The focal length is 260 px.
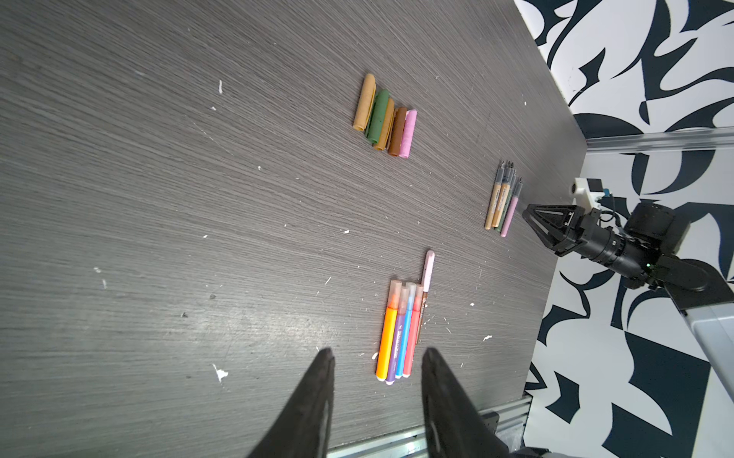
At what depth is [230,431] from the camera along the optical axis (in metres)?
0.259

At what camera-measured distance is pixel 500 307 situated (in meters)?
0.572

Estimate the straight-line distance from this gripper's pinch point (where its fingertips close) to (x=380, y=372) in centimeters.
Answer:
30.8

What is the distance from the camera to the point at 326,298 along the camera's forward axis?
305 millimetres

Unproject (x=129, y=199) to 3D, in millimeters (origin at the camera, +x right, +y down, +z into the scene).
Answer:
(-187, -14, 194)

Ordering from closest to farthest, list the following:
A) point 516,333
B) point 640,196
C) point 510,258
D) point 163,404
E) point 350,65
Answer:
point 163,404, point 350,65, point 510,258, point 516,333, point 640,196

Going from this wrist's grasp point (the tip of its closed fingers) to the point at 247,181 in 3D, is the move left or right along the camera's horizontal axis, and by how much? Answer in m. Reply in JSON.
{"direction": "left", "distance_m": 0.119}

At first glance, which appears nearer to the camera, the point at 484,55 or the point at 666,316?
the point at 484,55

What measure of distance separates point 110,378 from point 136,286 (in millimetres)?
69

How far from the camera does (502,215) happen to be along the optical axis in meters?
0.511

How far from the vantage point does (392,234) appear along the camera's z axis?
354 mm

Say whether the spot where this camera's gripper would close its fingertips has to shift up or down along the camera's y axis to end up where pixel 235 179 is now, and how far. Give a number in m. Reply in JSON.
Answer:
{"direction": "up", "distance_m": 0.084}

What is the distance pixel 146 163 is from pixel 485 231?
489 mm

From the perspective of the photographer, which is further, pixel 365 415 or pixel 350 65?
pixel 365 415

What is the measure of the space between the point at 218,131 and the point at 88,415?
0.752 feet

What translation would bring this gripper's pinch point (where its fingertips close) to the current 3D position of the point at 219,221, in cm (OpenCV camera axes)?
(-14.0, -4.9, 13.6)

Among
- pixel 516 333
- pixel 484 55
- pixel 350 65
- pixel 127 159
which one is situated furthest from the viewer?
pixel 516 333

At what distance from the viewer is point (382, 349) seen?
362mm

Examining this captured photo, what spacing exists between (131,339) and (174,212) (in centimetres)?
10.0

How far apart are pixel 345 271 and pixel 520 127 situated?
1.494ft

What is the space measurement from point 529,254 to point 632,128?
1.504 ft

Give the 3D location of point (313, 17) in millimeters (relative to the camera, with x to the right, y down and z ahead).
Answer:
(-63, -188, 255)

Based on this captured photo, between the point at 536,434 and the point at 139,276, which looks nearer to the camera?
the point at 139,276

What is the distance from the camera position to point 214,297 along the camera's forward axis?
23.6 centimetres

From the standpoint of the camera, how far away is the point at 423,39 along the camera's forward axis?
13.46 inches

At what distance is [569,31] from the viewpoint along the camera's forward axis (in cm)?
51.0

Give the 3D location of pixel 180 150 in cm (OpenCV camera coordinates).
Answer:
(-15.9, -5.2, 20.7)
